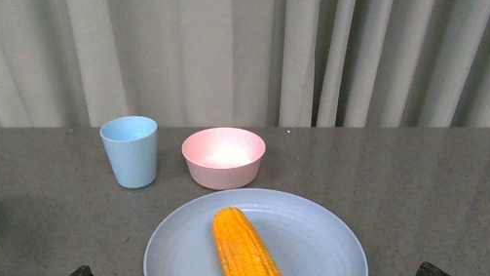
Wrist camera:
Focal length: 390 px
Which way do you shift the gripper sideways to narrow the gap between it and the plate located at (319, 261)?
Right
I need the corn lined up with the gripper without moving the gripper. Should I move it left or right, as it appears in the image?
Left
